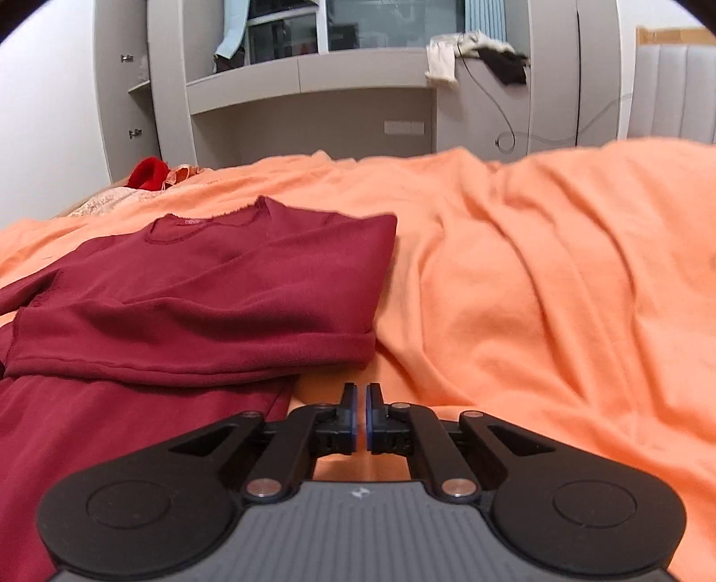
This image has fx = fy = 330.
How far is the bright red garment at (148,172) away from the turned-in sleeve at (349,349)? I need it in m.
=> 1.349 metres
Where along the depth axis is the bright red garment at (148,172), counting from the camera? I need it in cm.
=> 104.8 centimetres
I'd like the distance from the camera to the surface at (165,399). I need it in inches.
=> 6.3 inches
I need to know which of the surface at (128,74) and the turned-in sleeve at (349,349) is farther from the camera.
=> the surface at (128,74)
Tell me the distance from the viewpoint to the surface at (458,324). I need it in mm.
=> 195 millimetres
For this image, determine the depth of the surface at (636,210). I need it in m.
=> 0.210 metres
